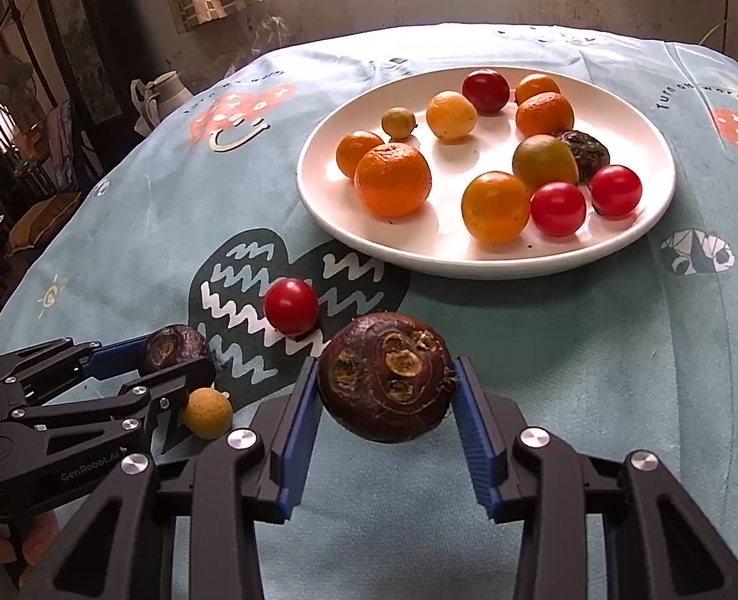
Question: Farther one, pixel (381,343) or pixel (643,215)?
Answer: pixel (643,215)

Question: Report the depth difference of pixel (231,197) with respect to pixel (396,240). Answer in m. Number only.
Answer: 0.08

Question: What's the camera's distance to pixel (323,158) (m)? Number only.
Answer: 0.26

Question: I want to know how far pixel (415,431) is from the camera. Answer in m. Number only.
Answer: 0.11

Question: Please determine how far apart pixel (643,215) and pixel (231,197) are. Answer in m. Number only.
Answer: 0.30

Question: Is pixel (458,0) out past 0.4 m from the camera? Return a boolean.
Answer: true

